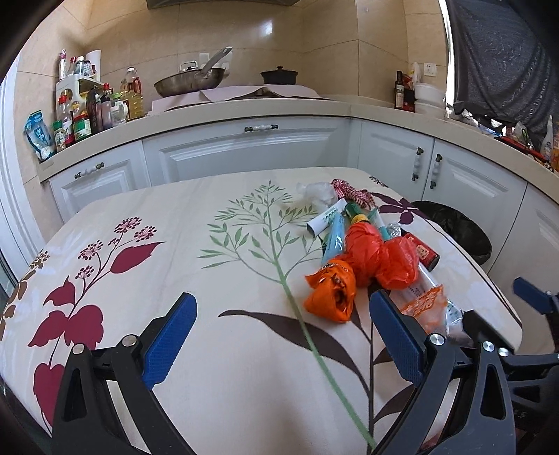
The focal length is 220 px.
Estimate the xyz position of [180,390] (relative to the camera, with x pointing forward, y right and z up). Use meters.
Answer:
(0.109, -0.072, -0.110)

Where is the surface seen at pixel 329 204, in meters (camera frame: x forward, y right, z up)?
(0.303, 0.068, 0.043)

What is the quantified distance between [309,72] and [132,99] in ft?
3.312

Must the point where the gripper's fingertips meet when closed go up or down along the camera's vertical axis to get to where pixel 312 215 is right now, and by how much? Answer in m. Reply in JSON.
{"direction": "up", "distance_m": 0.062}

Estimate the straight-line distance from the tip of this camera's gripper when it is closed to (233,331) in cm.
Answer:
6.3

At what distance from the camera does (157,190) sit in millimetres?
423

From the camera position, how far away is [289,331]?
0.514 ft

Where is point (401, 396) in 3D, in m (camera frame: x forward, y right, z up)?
(0.102, 0.084, -0.114)

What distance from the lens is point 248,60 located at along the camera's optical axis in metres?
0.917

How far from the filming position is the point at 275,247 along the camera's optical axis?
24.6 cm

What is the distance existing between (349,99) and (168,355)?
3.738 feet

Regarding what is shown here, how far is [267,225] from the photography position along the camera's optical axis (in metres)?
0.285

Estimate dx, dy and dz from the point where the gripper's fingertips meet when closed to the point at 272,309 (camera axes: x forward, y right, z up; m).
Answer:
(0.046, -0.008, -0.029)

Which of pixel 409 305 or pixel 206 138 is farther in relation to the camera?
pixel 206 138

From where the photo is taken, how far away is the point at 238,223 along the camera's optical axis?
29.3 centimetres

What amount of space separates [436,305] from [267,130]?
71.3cm

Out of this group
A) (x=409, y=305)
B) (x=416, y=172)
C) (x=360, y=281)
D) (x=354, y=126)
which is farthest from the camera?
(x=354, y=126)

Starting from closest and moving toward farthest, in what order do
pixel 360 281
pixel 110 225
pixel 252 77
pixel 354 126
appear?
pixel 360 281, pixel 110 225, pixel 354 126, pixel 252 77

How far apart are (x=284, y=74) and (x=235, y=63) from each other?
1.168 ft

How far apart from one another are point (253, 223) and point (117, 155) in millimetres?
543

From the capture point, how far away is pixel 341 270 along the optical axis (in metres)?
0.158

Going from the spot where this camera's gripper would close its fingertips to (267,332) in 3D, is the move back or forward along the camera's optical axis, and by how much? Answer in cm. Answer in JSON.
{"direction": "forward", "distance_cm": 2.6}

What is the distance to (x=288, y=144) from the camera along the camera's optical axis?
2.439 feet

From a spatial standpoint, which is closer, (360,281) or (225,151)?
(360,281)

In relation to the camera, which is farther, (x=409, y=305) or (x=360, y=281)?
(x=360, y=281)

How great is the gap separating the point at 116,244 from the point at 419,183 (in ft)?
2.713

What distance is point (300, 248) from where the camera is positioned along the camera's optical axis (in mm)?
245
